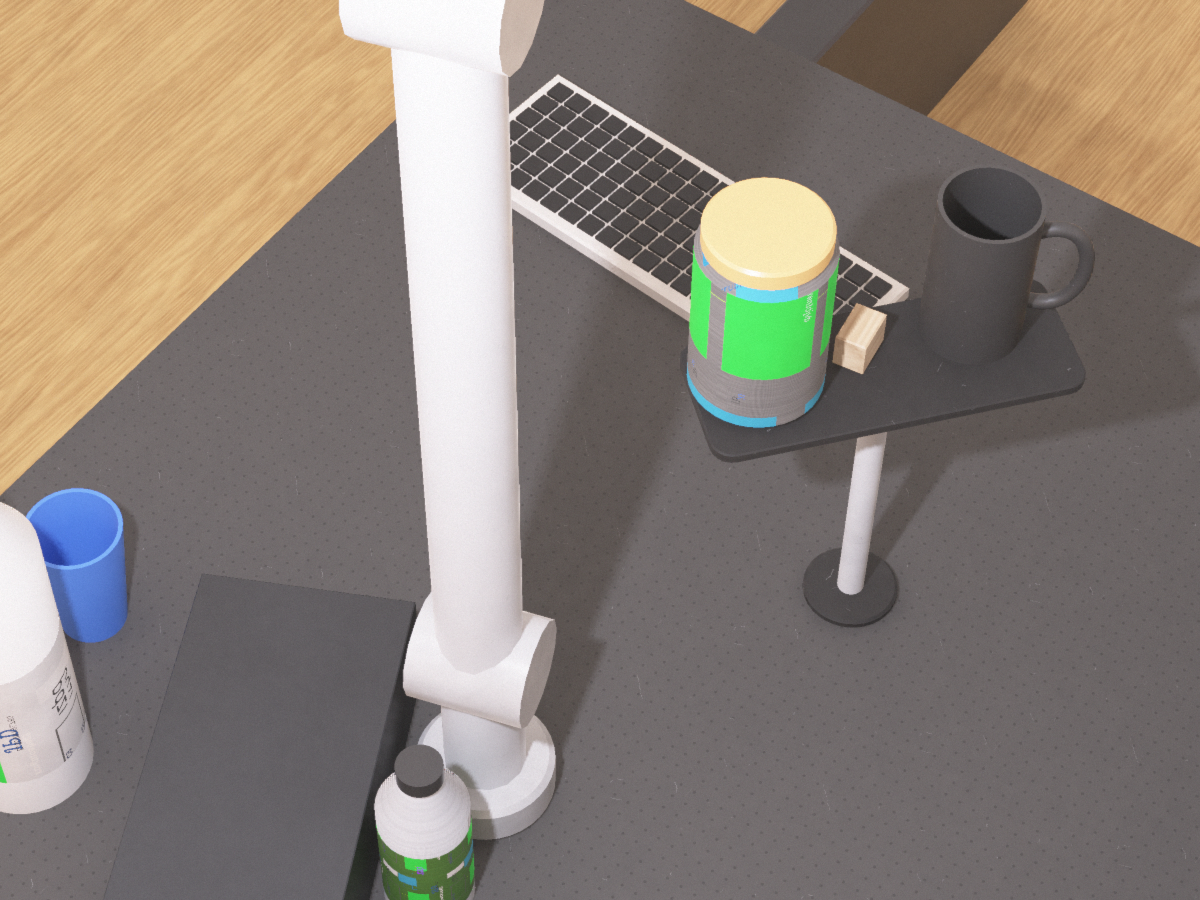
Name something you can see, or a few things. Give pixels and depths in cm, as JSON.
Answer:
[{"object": "block", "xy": [859, 338], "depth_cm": 166.2}, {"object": "jar", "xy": [762, 302], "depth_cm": 155.0}]

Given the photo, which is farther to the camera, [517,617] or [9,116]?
[9,116]

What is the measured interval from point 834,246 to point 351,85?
68.24 inches

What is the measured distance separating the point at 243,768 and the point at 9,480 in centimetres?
123.9

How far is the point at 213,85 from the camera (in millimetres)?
3207

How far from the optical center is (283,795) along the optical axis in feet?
5.471

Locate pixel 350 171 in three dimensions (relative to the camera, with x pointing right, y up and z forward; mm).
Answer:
(-200, 224, 2128)

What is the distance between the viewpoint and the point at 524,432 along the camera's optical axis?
196.6 cm

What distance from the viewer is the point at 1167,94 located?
3.213 meters

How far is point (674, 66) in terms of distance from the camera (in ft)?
7.235

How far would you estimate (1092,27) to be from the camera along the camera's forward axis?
3.284m

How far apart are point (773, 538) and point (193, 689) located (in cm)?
44.3

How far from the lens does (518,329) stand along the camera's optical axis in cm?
202.8

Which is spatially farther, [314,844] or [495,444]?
[314,844]

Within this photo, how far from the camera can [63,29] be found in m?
3.264

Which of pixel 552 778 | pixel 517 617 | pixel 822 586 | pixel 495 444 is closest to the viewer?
pixel 495 444

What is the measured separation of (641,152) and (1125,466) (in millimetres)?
466

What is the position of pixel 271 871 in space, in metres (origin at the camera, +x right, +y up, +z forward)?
(-0.203, -0.260, 1.635)
